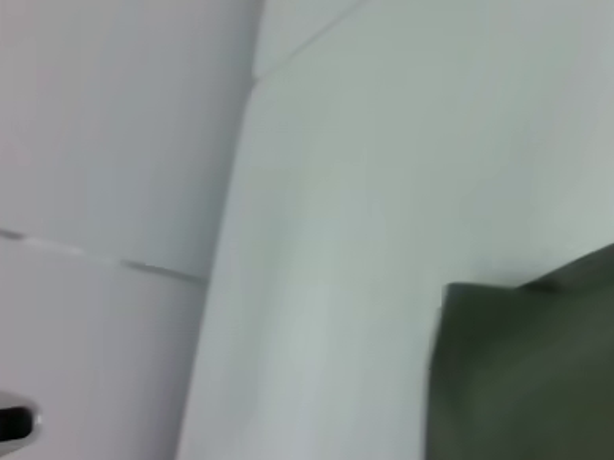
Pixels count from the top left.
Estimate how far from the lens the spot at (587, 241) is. Around 0.420 m.
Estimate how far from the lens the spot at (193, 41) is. Around 1.015 m.
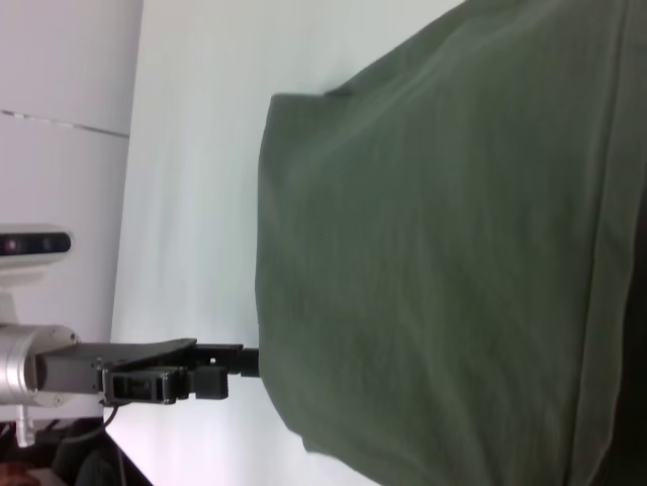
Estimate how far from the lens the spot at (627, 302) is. Around 0.224 m.
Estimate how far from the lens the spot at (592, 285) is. Around 0.233 m.
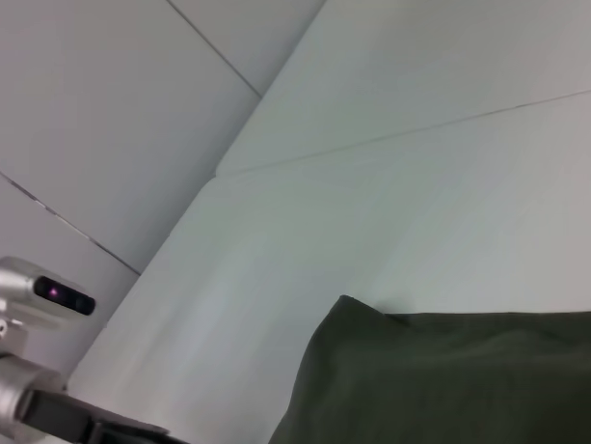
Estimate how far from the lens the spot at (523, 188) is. Around 0.457 m.
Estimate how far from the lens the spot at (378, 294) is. Around 0.496 m.
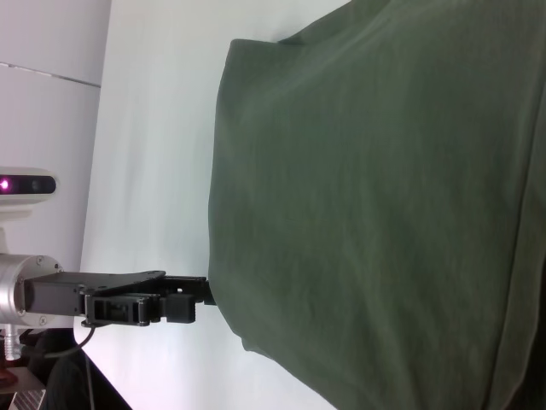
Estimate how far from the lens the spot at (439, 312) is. Around 0.247 m.
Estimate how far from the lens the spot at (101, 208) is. Around 0.756 m.
